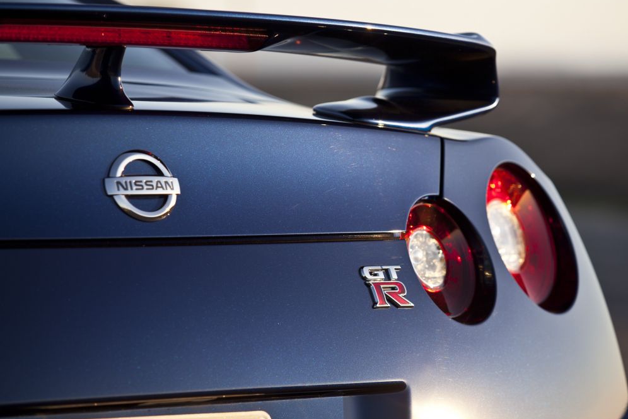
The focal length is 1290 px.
Input: Need the red taillight lens at pixel <531, 238>'s length.
Output: Approx. 20 centimeters.
Input: What distance is the inner taillight ring from the camera at?
Output: Approx. 151 centimeters.
Input: how long the inner taillight ring is?
Output: Approx. 15 centimeters.
